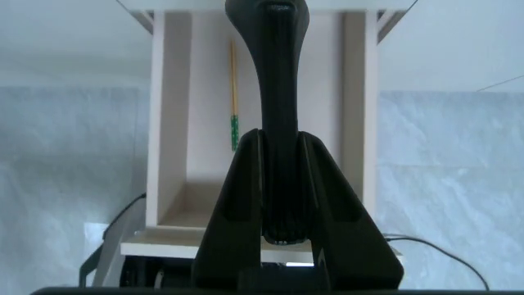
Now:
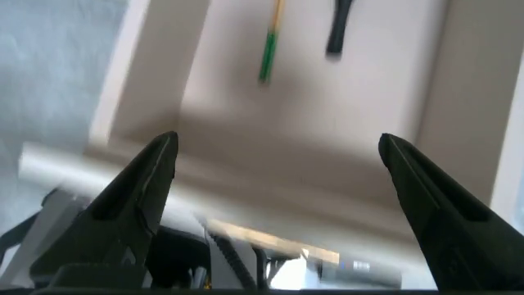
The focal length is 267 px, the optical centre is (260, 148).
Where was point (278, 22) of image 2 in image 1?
[236, 109]
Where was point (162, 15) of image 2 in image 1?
[165, 145]
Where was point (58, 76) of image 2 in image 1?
[78, 152]
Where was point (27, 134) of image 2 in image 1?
[67, 204]
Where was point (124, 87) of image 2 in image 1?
[158, 196]
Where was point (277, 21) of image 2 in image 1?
[235, 109]
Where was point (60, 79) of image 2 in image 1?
[80, 154]
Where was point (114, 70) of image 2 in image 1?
[150, 189]
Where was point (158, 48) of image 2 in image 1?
[168, 163]
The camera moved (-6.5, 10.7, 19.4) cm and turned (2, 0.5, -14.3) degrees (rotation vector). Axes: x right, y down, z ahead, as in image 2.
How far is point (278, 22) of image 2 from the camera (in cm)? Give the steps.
In image 1: (236, 109)
Lens distortion: small
Corrected for the turn = (236, 109) rotated by (-2, -0.5, 14.3) degrees = (243, 113)
Disparity in y = 113 - 22 = 91 px
Pixels from centre = 113 - 148 = -35 px
Depth = (focal length × move down - pixels from centre × move ahead) / disparity = (267 × 10.7 - (-35) × 19.4) / 91 = (2856.9 - (-679)) / 91 = 3535.9 / 91 = 38.9 cm
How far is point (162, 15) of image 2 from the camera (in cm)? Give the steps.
In image 1: (165, 145)
Lens distortion: small
Corrected for the turn = (165, 145) rotated by (-2, -0.5, 14.3) degrees = (165, 131)
Disparity in y = 131 - 15 = 116 px
Pixels from centre = 131 - 148 = -17 px
Depth = (focal length × move down - pixels from centre × move ahead) / disparity = (267 × 10.7 - (-17) × 19.4) / 116 = (2856.9 - (-329.8)) / 116 = 3186.7 / 116 = 27.5 cm
